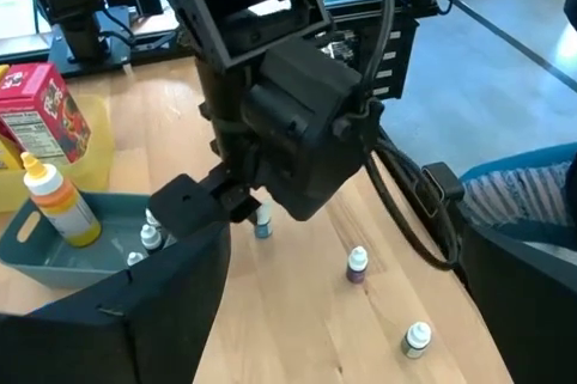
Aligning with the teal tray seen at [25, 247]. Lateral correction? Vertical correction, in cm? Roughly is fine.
left: 28 centimetres; down: 14 centimetres
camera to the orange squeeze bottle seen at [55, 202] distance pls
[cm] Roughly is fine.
36 centimetres
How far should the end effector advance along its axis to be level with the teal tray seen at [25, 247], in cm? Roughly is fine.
23 centimetres
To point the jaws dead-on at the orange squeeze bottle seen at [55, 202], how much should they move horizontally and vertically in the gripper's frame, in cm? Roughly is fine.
left: 25 centimetres; down: 9 centimetres
